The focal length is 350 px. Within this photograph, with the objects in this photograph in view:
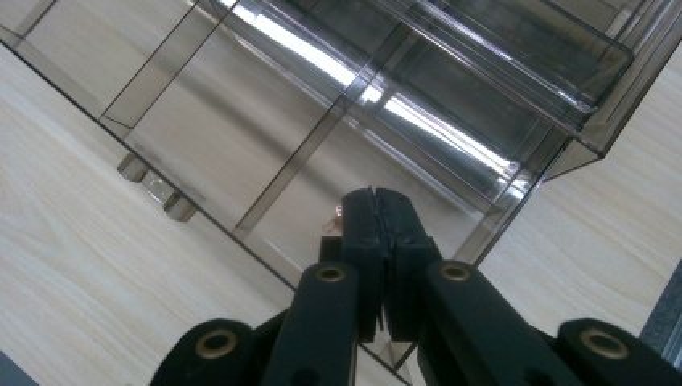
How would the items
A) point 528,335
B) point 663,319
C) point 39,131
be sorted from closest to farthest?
1. point 528,335
2. point 663,319
3. point 39,131

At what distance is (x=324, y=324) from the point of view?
5.8 cm

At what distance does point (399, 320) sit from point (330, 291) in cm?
2.4

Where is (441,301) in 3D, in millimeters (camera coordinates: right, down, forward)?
(18, 20, 64)

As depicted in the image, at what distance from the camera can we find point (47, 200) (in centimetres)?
21.3

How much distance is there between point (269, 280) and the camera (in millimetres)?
201

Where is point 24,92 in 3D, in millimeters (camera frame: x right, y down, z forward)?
(-206, -66, 228)

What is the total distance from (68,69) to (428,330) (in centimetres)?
27.6

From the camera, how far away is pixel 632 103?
10.8cm

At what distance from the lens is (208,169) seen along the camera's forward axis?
0.699ft

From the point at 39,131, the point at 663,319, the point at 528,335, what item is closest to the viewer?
the point at 528,335

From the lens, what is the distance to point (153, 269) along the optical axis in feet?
0.668

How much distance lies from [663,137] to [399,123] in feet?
0.535

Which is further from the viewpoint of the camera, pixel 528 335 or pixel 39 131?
pixel 39 131

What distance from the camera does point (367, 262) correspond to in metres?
0.079

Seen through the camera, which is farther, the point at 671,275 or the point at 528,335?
the point at 671,275

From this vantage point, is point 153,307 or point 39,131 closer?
point 153,307

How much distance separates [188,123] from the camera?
220mm

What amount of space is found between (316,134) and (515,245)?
13.5 centimetres

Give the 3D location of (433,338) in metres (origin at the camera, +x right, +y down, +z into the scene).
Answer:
(0.019, 0.029, 0.070)

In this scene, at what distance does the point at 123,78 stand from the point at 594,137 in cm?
25.8

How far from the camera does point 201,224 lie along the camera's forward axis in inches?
8.16

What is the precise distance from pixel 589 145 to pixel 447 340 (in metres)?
0.084
